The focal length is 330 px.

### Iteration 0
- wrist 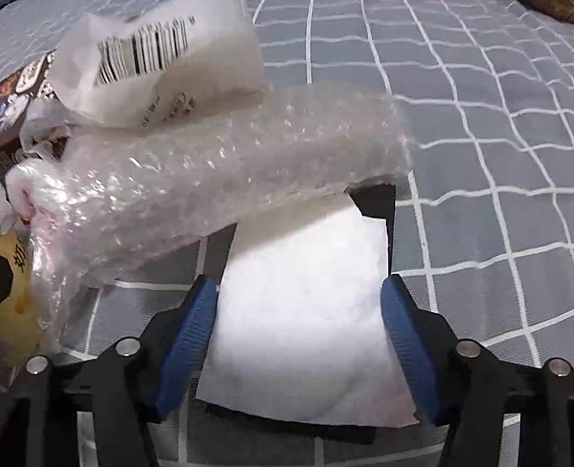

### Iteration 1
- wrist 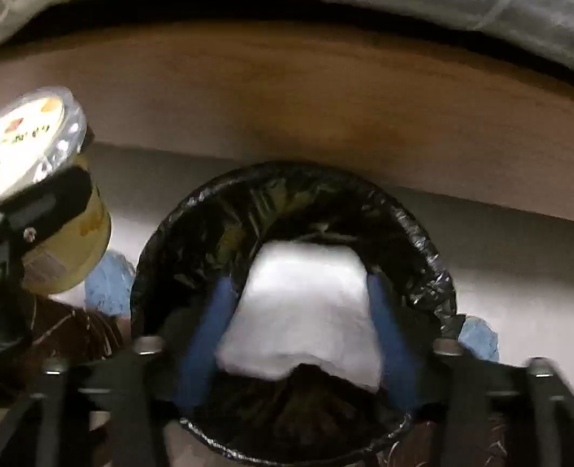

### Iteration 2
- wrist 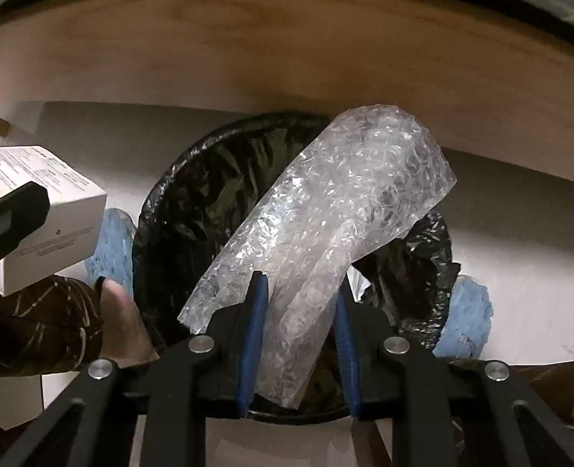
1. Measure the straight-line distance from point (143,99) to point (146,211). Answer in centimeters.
11.3 centimeters
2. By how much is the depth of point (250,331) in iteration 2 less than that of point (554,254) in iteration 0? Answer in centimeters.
4.2 centimeters
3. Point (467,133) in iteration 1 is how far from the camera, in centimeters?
16.6 centimeters
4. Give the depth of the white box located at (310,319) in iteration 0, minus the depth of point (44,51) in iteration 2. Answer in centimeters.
-8.3 centimeters
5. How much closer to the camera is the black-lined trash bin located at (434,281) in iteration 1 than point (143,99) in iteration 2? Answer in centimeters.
4.8 centimeters
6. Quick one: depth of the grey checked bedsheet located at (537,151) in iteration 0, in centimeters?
16.2 centimeters
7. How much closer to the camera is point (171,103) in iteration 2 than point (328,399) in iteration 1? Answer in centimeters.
5.1 centimeters
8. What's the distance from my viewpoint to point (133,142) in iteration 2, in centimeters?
58.8 centimeters
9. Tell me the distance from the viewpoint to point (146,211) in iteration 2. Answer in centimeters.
28.7 centimeters
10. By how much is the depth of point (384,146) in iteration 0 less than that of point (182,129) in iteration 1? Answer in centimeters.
12.6 centimeters
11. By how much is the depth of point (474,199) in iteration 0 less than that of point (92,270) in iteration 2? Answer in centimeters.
36.4 centimeters
